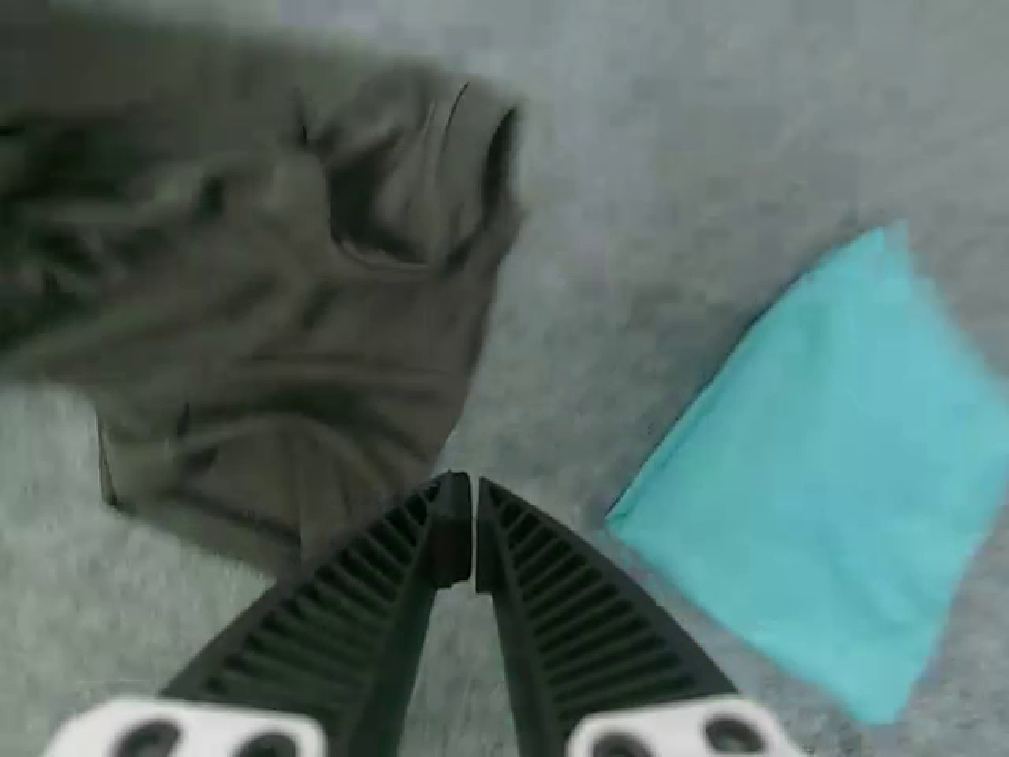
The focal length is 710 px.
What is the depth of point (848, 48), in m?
0.352
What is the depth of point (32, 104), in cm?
26.9
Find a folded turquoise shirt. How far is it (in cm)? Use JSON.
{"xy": [820, 491], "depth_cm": 31.3}
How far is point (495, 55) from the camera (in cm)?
31.3
